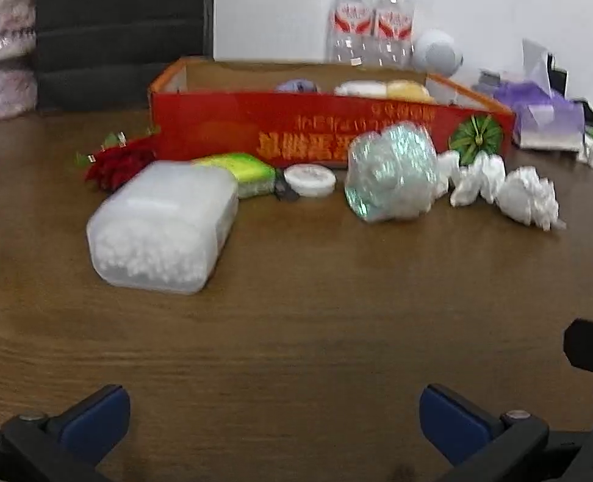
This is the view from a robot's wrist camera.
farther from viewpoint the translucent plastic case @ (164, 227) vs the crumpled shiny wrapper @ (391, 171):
crumpled shiny wrapper
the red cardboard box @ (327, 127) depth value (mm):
371
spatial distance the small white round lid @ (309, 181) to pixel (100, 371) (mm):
221
